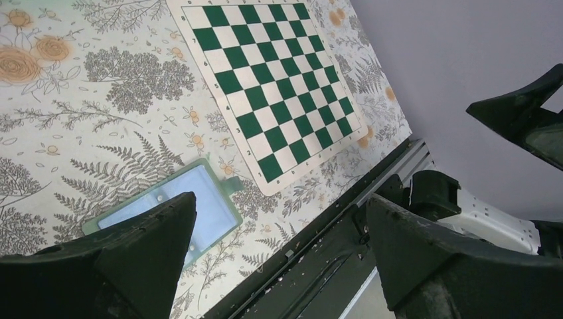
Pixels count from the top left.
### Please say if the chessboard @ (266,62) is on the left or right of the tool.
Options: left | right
left

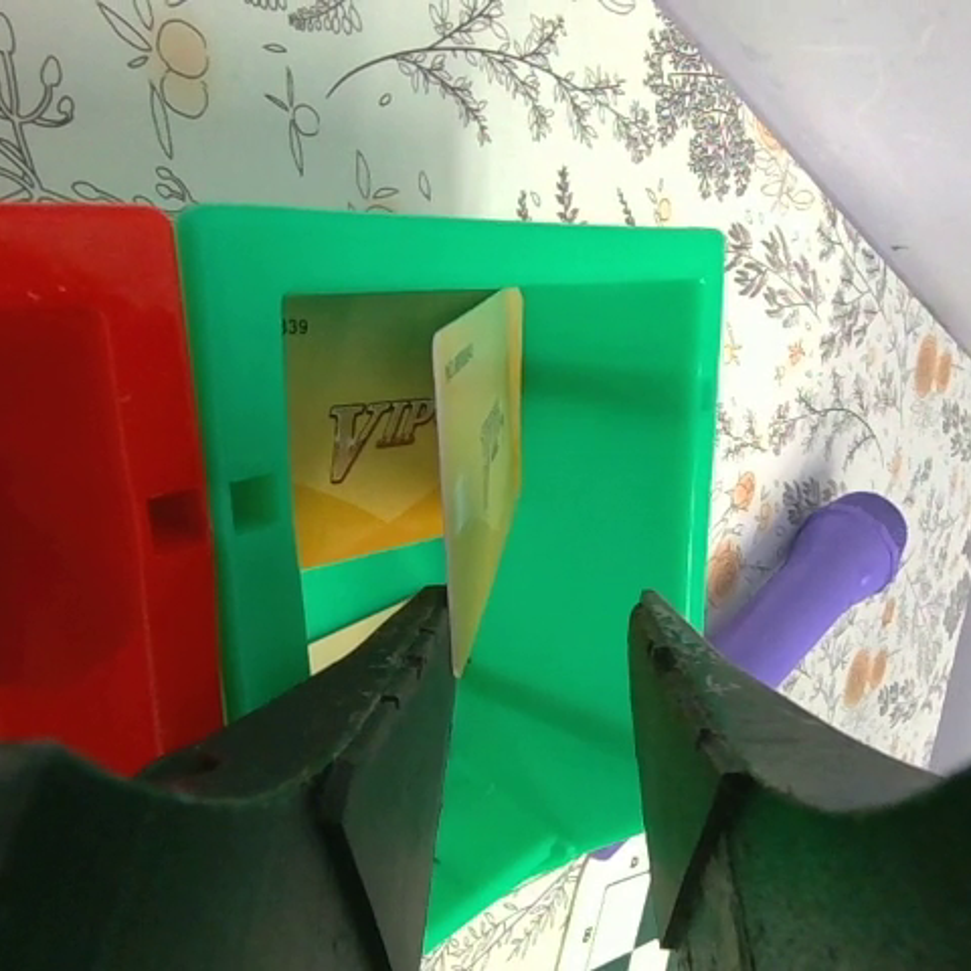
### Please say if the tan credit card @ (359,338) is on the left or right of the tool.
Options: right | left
left

